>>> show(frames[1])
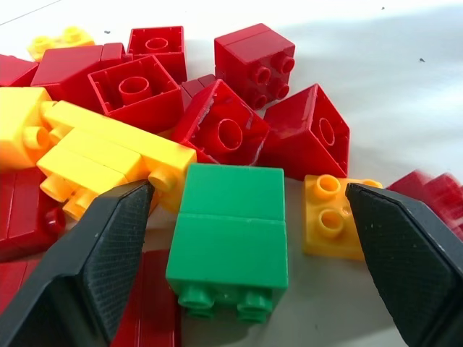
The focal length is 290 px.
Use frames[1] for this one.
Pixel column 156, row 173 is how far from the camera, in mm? About 99 mm
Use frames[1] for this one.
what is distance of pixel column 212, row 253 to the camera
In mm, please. About 79 mm
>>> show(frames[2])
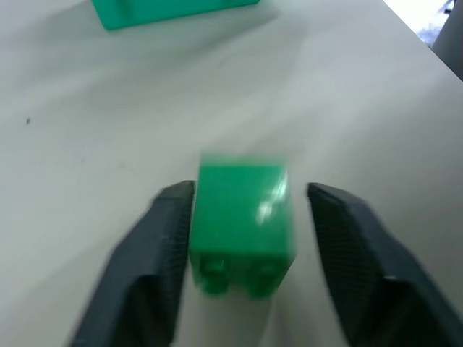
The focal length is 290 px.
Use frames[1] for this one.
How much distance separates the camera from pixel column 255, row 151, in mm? About 115 mm
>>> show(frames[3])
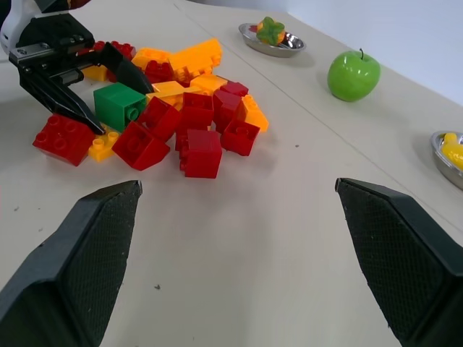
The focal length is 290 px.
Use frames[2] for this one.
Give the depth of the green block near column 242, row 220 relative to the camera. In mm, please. About 91 mm
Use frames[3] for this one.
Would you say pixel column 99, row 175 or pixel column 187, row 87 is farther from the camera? Pixel column 187, row 87
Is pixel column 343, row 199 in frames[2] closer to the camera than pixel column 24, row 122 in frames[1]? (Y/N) Y
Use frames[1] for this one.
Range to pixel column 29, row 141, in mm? About 101 mm
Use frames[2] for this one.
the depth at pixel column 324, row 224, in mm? About 89 mm
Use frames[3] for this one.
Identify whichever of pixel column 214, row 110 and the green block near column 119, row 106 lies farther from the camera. Pixel column 214, row 110
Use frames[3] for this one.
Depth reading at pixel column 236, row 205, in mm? About 243 mm
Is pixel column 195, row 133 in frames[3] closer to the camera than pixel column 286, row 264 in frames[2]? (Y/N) N
